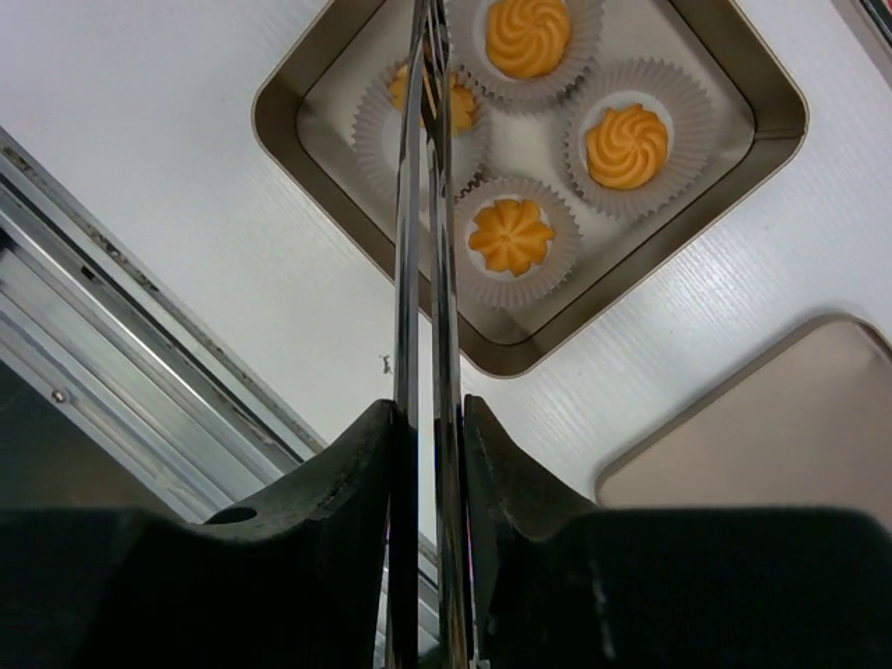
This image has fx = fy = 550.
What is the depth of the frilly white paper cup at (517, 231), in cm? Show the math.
Physical size ≈ 6.7 cm
Endpoints: (517, 177), (517, 307)
Size in the image = 307 - 177 = 130 px
Distance = focal length · physical size / size in the image = 550 · 6.7 / 130 = 28.3 cm
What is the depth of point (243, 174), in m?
0.32
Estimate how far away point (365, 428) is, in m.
0.12
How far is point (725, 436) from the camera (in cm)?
32.7
